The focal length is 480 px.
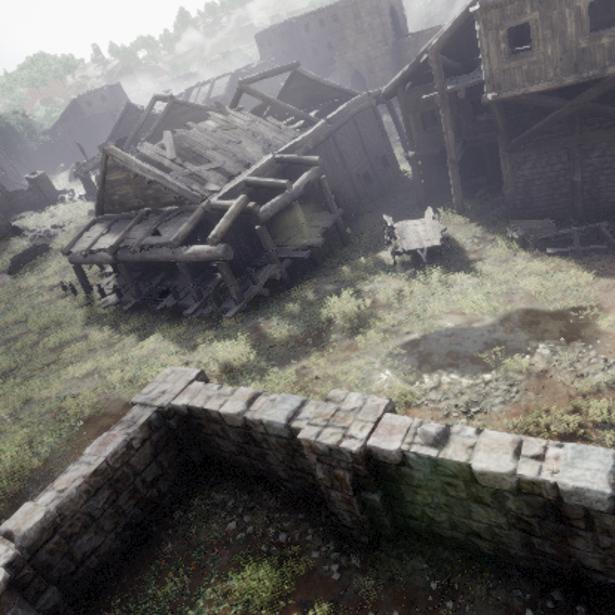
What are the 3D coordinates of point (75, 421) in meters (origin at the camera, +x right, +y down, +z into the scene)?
(-6.71, 3.25, 14.39)

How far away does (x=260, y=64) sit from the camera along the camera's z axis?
174ft

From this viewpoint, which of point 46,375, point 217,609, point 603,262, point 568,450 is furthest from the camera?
point 46,375

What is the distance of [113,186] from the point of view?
22748 mm

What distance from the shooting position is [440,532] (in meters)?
8.34

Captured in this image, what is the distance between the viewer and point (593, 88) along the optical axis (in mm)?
14991

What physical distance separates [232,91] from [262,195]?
46.4m

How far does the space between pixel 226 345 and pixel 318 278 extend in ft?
16.5

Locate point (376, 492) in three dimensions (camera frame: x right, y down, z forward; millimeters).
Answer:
(1201, 3139, 8223)

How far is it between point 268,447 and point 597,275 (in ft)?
39.3

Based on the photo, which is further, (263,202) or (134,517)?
(263,202)

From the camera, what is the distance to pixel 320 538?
947 centimetres

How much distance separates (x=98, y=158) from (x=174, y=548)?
3957 centimetres

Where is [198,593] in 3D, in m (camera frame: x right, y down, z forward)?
(-1.98, 5.23, 9.13)

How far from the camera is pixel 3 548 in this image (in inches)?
343

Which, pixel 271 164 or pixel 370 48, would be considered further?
pixel 370 48

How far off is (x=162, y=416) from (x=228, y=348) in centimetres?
522

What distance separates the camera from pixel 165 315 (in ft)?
67.4

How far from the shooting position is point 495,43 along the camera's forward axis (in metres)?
15.1

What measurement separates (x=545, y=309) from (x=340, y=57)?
41.8m

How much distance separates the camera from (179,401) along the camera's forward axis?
1077cm

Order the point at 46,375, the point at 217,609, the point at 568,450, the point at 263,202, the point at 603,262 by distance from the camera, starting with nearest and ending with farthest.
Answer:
the point at 568,450
the point at 217,609
the point at 603,262
the point at 46,375
the point at 263,202

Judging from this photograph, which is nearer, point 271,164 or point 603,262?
point 603,262
